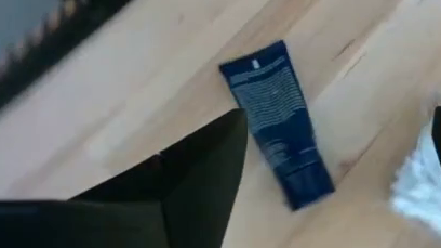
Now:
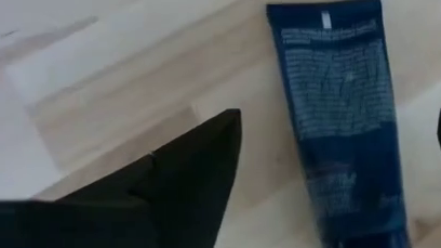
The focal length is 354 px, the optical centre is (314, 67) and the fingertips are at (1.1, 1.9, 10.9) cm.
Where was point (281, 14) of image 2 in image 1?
[228, 68]
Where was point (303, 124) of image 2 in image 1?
[252, 124]
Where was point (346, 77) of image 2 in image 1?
[272, 92]
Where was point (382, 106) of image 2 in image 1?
[294, 102]
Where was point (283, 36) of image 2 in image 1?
[232, 80]
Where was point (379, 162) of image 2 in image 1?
[298, 132]
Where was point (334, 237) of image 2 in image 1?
[281, 176]
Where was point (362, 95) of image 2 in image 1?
[282, 99]
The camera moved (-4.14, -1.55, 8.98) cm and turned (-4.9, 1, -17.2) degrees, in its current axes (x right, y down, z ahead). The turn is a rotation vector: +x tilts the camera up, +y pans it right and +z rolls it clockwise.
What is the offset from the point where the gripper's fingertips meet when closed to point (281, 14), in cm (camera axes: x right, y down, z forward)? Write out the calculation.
Match in image 1: (228, 68)
Lens distortion: small
Corrected for the turn = (228, 68) rotated by (4.9, -1, 17.2) degrees = (229, 11)
Shift in x = 229 − 281 = -52 px
Pixels from centre = 229 − 314 = -85 px
Depth = (focal length × move right − pixels from centre × move ahead) / shift = (354 × (-4.14) − (-85) × 8.98) / (-52) = (-1465.56 − (-763.3)) / (-52) = -702.26 / (-52) = 13.5 cm
Right of the camera = (x − centre x) × depth / focal length = (281 − 314) × 13.5 / 354 = -1.3 cm
Down from the camera = (y − centre y) × depth / focal length = (14 − 67) × 13.5 / 354 = -2.0 cm
From the fingertips = (right, down, depth) − fingertips = (-1.3, -2.0, 13.5) − (1.1, 1.9, 10.9) = (-2.4, -3.9, 2.6) cm
Between the fingers? no
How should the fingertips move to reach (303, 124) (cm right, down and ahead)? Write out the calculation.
Match in image 1: (252, 124)
Lens distortion: small
Corrected for the turn = (252, 124) rotated by (4.9, -1, 17.2) degrees = (237, 72)
Shift in x = 237 − 303 = -66 px
Pixels from centre = 237 − 314 = -77 px
Depth = (focal length × move right − pixels from centre × move ahead) / shift = (354 × (-4.14) − (-77) × 8.98) / (-66) = (-1465.56 − (-691.46)) / (-66) = -774.1 / (-66) = 11.7 cm
Right of the camera = (x − centre x) × depth / focal length = (303 − 314) × 11.7 / 354 = -0.4 cm
Down from the camera = (y − centre y) × depth / focal length = (124 − 67) × 11.7 / 354 = 1.9 cm
From the fingertips = (right, down, depth) − fingertips = (-0.4, 1.9, 11.7) − (1.1, 1.9, 10.9) = (-1.5, 0.0, 0.8) cm
Between the fingers? maybe
